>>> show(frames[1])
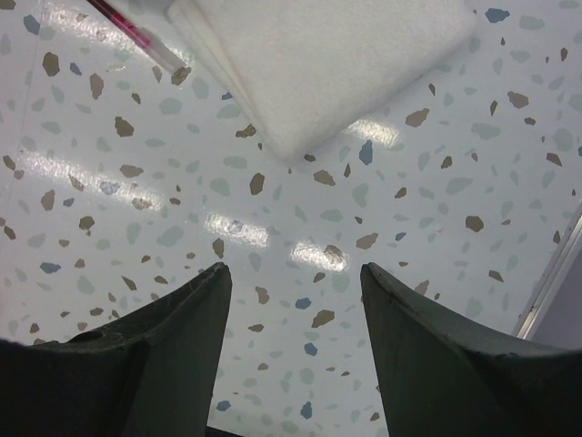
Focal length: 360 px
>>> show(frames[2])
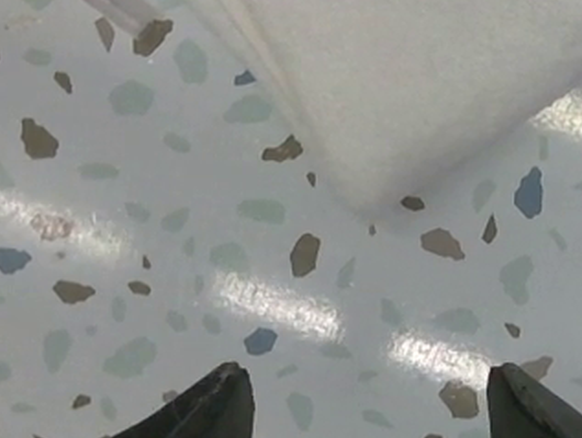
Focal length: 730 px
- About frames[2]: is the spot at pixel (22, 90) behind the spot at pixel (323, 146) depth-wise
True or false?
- true
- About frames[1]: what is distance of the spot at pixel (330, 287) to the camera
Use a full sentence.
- Along the camera's viewing axis, the spot at pixel (330, 287) is 35.2 centimetres out.
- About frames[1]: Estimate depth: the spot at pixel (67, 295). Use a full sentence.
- The camera depth at the spot at pixel (67, 295) is 35.2 centimetres.
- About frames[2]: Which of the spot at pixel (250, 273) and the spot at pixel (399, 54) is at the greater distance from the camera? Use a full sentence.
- Of the spot at pixel (250, 273) and the spot at pixel (399, 54), the camera is farther from the spot at pixel (250, 273).
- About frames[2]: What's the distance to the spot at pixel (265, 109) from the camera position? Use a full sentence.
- The spot at pixel (265, 109) appears at a camera distance of 32.1 centimetres.
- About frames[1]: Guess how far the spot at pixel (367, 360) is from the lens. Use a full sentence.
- The picture puts the spot at pixel (367, 360) at a depth of 37.0 centimetres.
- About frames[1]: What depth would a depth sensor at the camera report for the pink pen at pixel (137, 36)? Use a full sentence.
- The distance from the camera to the pink pen at pixel (137, 36) is 29.5 centimetres.
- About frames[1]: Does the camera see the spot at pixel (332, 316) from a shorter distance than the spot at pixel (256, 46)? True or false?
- false
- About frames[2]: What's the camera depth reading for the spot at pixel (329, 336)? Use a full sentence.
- The depth of the spot at pixel (329, 336) is 33.0 centimetres.
